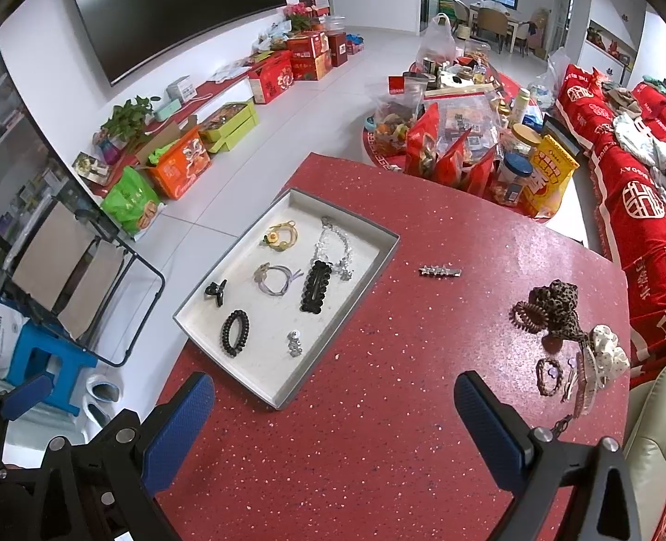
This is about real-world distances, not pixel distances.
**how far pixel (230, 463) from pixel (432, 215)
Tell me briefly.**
Estimated: 49.6 cm.

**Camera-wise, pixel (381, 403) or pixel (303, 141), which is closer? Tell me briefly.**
Pixel (381, 403) is closer to the camera.

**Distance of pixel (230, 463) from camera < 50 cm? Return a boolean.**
true

